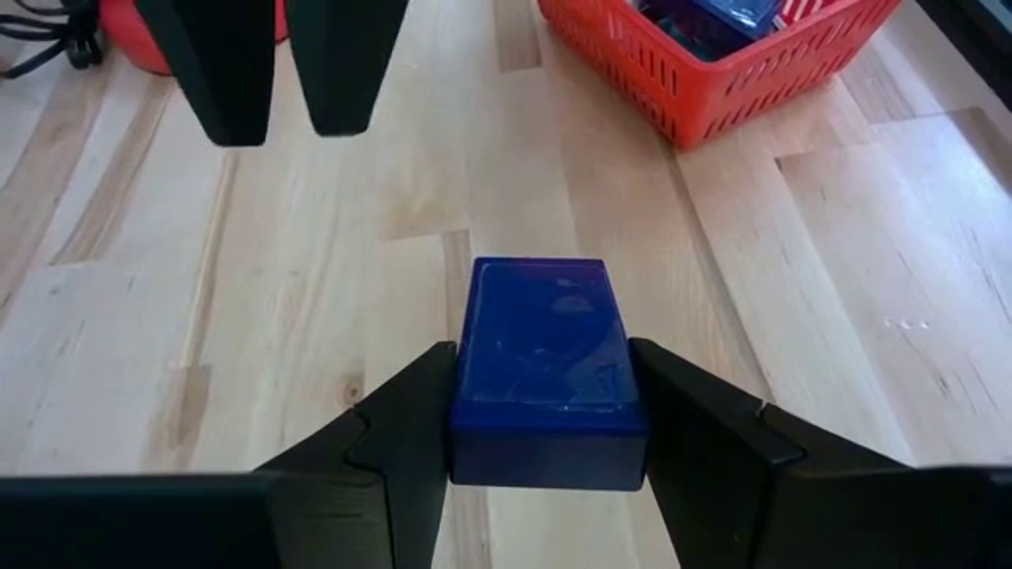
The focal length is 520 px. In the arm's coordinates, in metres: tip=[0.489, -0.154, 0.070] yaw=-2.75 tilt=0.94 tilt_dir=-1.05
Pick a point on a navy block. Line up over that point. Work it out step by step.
Navy block: at (547, 367)
Where the gripper would land: (552, 368)
Error right in the picture: about 0.000 m
Error up in the picture: about -0.005 m
Picture right, in the arm's axes = (cos(yaw), sin(yaw)) = (cos(-2.75), sin(-2.75)) = (-0.924, -0.382)
Picture up, in the arm's axes = (-sin(yaw), cos(yaw)) = (0.382, -0.924)
Move = error right * picture right + error up * picture up = 0.000 * (-0.924, -0.382) + (-0.005) * (0.382, -0.924) = (-0.002, 0.005) m
Goal = tip + move = (0.489, -0.154) + (-0.002, 0.005) = (0.487, -0.149) m
Distance to move = sqrt((-0.002)^2 + 0.005^2) = 0.005 m
Lined up already (within 0.02 m)? 0.005 < 0.02, so yes
